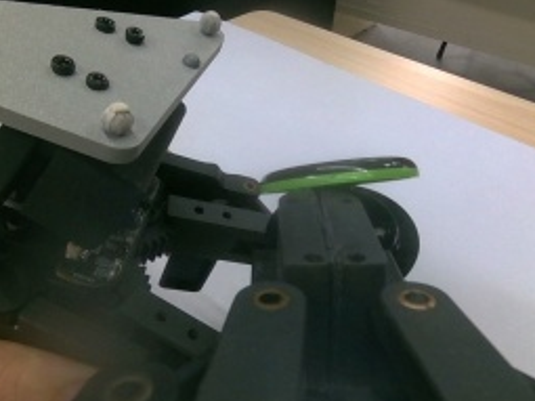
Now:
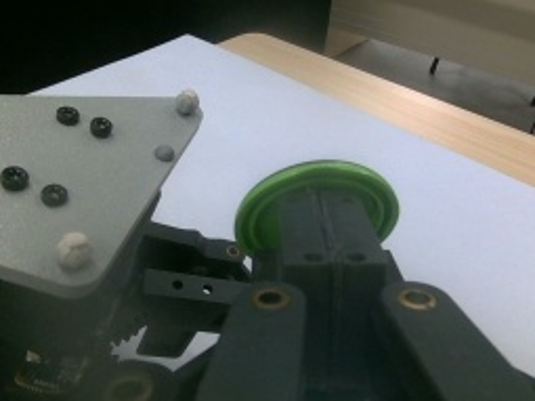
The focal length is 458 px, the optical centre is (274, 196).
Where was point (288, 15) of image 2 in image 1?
[294, 0]
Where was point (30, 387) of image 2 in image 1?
[70, 286]
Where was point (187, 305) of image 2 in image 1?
[208, 229]
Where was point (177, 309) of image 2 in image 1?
[198, 233]
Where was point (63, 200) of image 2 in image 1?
[105, 86]
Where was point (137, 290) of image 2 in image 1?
[162, 216]
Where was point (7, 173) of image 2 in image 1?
[56, 59]
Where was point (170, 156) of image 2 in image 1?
[197, 63]
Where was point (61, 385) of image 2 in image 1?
[98, 286]
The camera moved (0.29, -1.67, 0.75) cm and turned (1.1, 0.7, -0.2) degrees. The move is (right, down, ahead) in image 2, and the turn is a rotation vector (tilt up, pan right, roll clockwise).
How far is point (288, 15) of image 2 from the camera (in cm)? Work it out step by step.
Same point in image 1: (294, 0)
Lens distortion: small
With the camera's turn undone = (294, 0) rotated by (-1.1, -0.7, 0.2) degrees = (289, 10)
Disparity in y = 10 - 15 = -5 px, too small to triangulate
Depth by eye ≈ 114.6 cm
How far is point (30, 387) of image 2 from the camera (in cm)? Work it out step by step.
Same point in image 1: (70, 286)
Lens distortion: small
With the camera's turn undone = (70, 286) rotated by (-1.1, -0.7, 0.2) degrees = (62, 295)
Disparity in y = 295 - 387 = -92 px
Pixels from centre = 295 - 196 = 99 px
Depth = (focal length · move down - pixels from centre · move ahead) / disparity = (458 · (-1.67) - 99 · 0.75) / (-92) = (-764.86 - 74.25) / (-92) = -839.11 / (-92) = 9.1 cm
